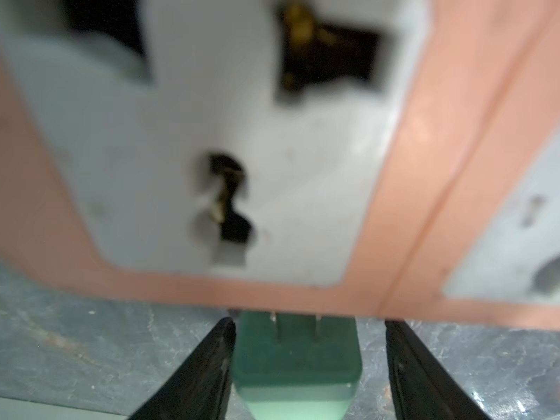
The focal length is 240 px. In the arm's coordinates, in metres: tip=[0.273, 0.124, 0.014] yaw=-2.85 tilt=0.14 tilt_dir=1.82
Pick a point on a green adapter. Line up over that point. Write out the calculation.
Green adapter: at (295, 363)
Where the gripper would land: (310, 337)
Gap right in the image ≈ -0.005 m
Gap up in the image ≈ 0.018 m (measured parallel to the ground, though from here the point appears below the landing spot)
Image right, in the arm's axes = (cos(yaw), sin(yaw)) = (cos(-2.85), sin(-2.85)) = (-0.958, -0.287)
Image up, in the arm's axes = (-sin(yaw), cos(yaw)) = (0.287, -0.958)
Move = gap right × image right + gap up × image up = -0.005 × (-0.958, -0.287) + 0.018 × (0.287, -0.958) = (0.010, -0.016) m
Target = tip + move = (0.273, 0.124) + (0.010, -0.016) = (0.283, 0.108) m
Length of the move = √(0.010² + (-0.016)²) = 0.019 m
Lined up to begin with (within 0.02 m)? 0.019 < 0.02, so yes
